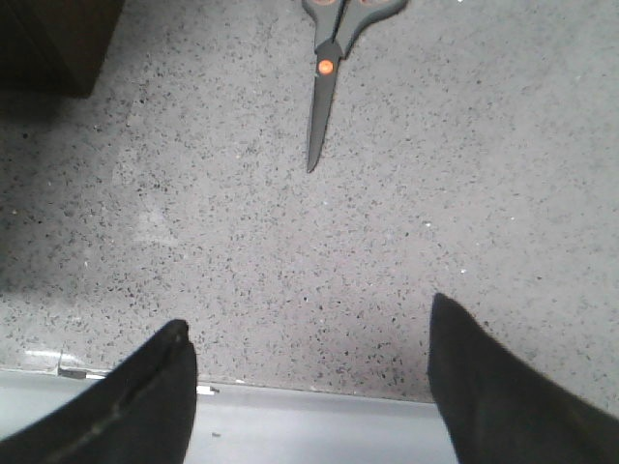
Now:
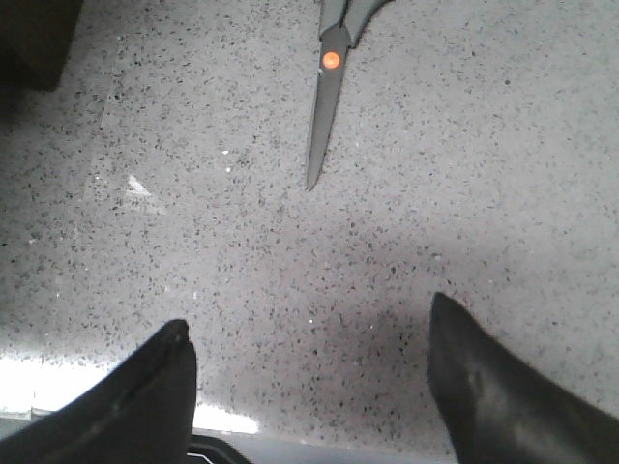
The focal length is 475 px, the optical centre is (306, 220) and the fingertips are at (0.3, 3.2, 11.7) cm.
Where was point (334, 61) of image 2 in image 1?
[328, 68]
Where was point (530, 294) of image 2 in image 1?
[514, 253]
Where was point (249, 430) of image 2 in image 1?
[261, 378]
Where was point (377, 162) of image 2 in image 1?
[369, 148]
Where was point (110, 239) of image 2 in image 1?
[134, 215]
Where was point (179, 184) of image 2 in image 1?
[195, 169]
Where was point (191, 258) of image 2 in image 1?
[207, 230]
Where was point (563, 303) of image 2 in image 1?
[544, 260]
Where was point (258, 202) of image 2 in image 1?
[265, 182]
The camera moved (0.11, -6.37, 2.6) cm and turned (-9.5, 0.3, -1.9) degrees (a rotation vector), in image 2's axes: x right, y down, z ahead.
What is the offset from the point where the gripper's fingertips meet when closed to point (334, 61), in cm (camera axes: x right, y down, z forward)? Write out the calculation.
Match in image 1: (328, 68)
Lens distortion: small
Without the rotation = (328, 68) rotated by (9.5, -0.3, 1.9) degrees = (334, -24)
Shift in y = -24 − 61 = -85 px
Pixels from centre = -24 − 220 = -244 px
Depth = (focal length × move down − pixels from centre × move ahead) / shift = (475 × (-6.37) − (-244) × 2.6) / (-85) = (-3025.75 − (-634.4)) / (-85) = -2391.35 / (-85) = 28.1 cm
Right of the camera = (x − centre x) × depth / focal length = (334 − 306) × 28.1 / 475 = 1.7 cm
Down from the camera = (y − centre y) × depth / focal length = (61 − 220) × 28.1 / 475 = -9.4 cm
Offset = (right, down, depth) − fingertips = (1.7, -9.4, 28.1) − (0.3, 3.2, 11.7) = (1.4, -12.6, 16.4) cm
Would the fingertips close on that exact spot? no
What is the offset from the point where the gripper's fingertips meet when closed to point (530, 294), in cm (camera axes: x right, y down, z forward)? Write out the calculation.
Match in image 1: (514, 253)
Lens distortion: small
Without the rotation = (514, 253) rotated by (9.5, -0.3, 1.9) degrees = (511, 181)
Shift in y = 181 − 294 = -113 px
Pixels from centre = 181 − 220 = -39 px
Depth = (focal length × move down − pixels from centre × move ahead) / shift = (475 × (-6.37) − (-39) × 2.6) / (-113) = (-3025.75 − (-101.4)) / (-113) = -2924.35 / (-113) = 25.9 cm
Right of the camera = (x − centre x) × depth / focal length = (530 − 306) × 25.9 / 475 = 12.2 cm
Down from the camera = (y − centre y) × depth / focal length = (294 − 220) × 25.9 / 475 = 4.0 cm
Offset = (right, down, depth) − fingertips = (12.2, 4.0, 25.9) − (0.3, 3.2, 11.7) = (11.9, 0.8, 14.2) cm
Would the fingertips close on that exact spot? no
